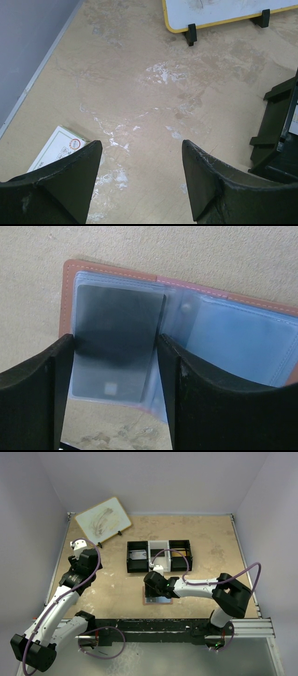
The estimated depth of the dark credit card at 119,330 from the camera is 0.15 m.
